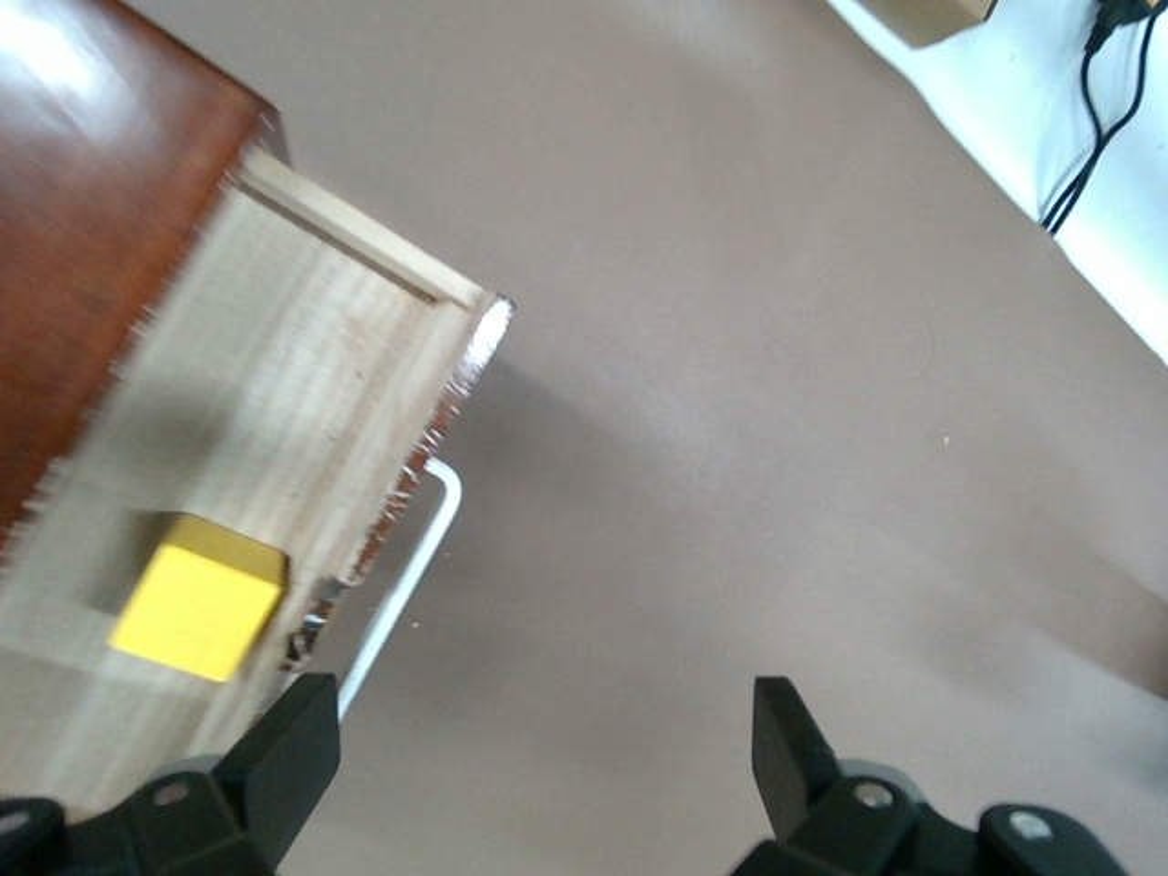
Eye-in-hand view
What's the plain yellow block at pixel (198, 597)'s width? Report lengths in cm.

5.3

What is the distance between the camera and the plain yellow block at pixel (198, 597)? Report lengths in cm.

29.5

